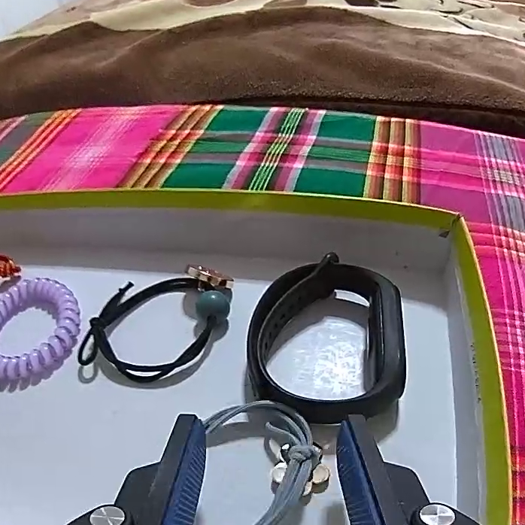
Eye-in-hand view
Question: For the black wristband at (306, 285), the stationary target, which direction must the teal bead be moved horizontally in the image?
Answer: right

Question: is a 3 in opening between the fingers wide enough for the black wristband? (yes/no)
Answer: yes

